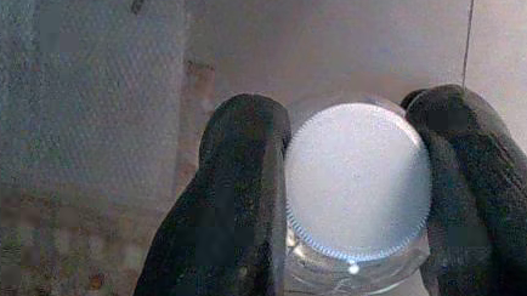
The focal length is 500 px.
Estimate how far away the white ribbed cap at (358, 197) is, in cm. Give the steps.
Actual size ~ 2.8 cm
Opposite edges: (358, 103), (358, 261)
Size in the image = 261 - 103 = 158 px
Distance = focal length * actual size / size in the image = 500 * 2.8 / 158 = 8.9 cm
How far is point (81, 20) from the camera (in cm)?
62.6
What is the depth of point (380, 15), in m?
0.61
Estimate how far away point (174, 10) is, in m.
0.62
